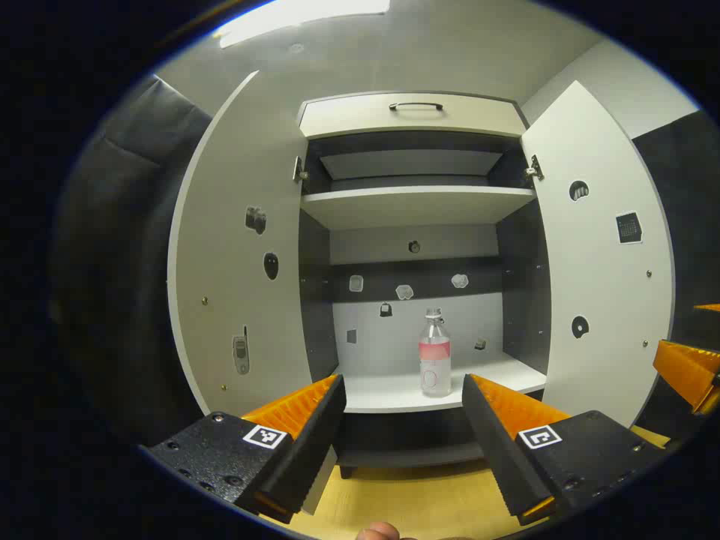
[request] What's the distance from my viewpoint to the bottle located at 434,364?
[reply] Around 370mm.
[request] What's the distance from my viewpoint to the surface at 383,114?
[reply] Around 400mm.
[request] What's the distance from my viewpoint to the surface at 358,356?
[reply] Around 637mm.
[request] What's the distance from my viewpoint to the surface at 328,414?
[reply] Around 107mm.
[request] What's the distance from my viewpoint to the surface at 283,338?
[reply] Around 316mm.
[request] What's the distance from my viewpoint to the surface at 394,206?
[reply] Around 483mm.
